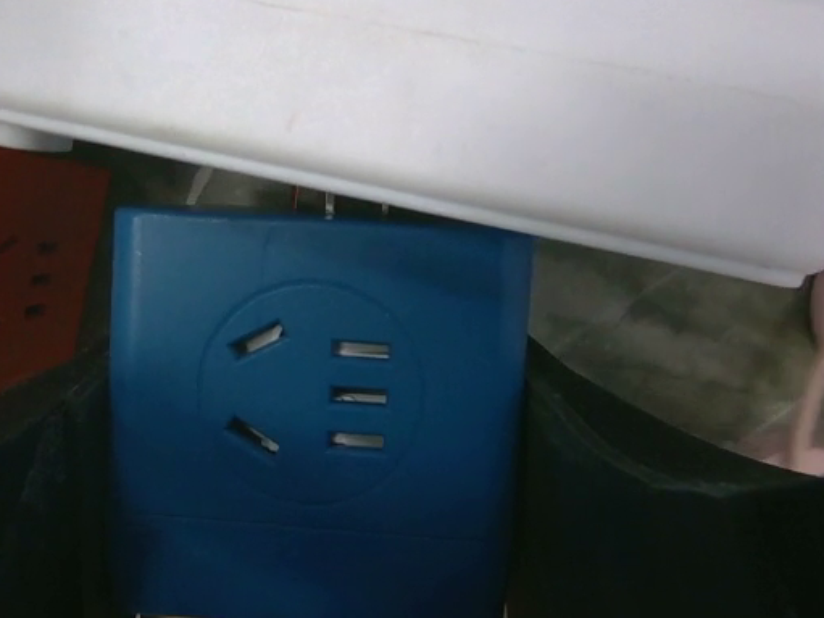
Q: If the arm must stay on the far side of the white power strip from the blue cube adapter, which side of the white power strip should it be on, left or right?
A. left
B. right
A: B. right
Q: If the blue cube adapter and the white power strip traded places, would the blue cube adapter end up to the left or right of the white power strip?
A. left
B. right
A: B. right
